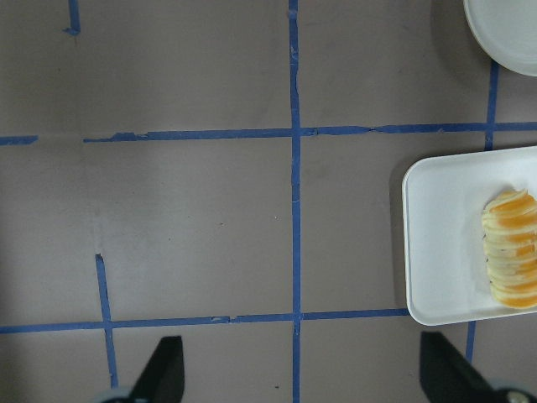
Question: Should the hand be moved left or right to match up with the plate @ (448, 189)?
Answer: right

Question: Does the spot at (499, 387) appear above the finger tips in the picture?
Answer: no

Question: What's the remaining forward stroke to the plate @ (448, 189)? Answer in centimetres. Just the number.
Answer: 33.2

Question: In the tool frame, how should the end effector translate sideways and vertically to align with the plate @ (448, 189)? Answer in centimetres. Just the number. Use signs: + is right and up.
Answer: 20.8, 3.7

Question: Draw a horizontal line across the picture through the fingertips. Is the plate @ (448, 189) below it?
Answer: no

